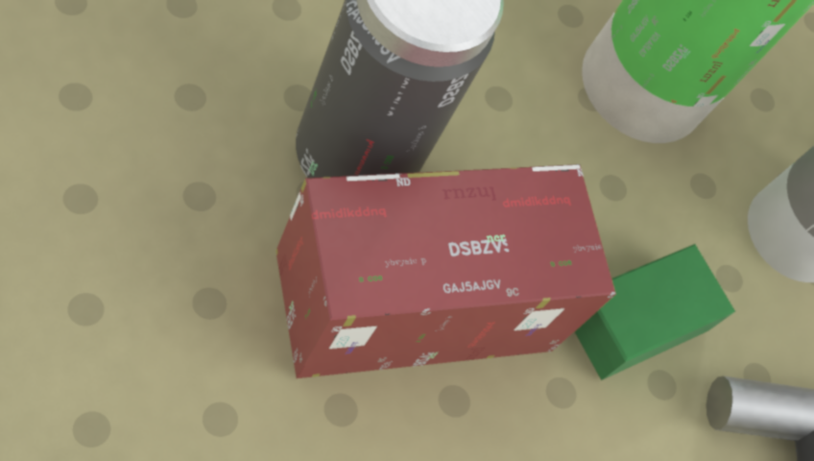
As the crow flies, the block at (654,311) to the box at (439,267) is 5 inches.
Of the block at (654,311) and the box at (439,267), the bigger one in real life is the box.
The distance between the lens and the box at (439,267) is 20 inches.
